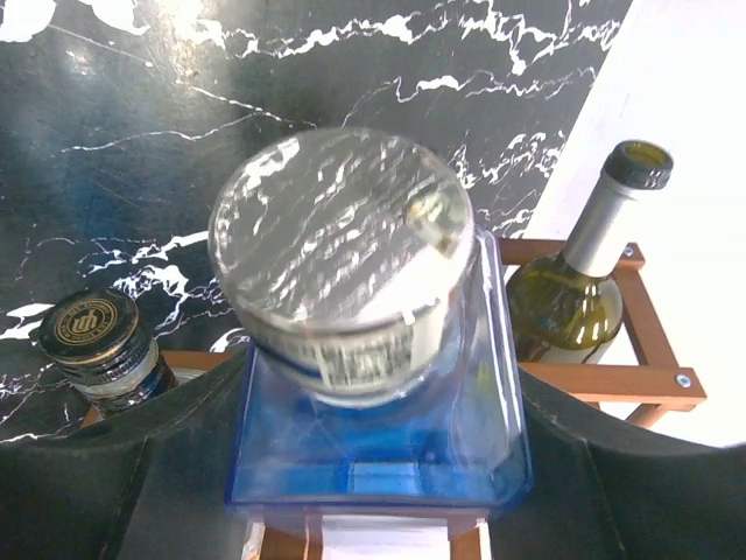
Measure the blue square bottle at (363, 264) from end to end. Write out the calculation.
Actual size ≈ 6.9 cm
Edges: (354, 128), (381, 506)
Apparent size = √((381 - 354)² + (506 - 128)²) = 379 px
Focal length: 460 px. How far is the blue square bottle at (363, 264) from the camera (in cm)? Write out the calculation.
Depth = focal length × actual size / apparent size = 460 × 6.9 / 379 = 8.4 cm
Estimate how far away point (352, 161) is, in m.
0.081
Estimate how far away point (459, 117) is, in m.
0.367
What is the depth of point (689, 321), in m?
0.545
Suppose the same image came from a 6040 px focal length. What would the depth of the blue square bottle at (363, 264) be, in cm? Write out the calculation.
Depth = focal length × actual size / apparent size = 6040 × 6.9 / 379 = 110.0 cm
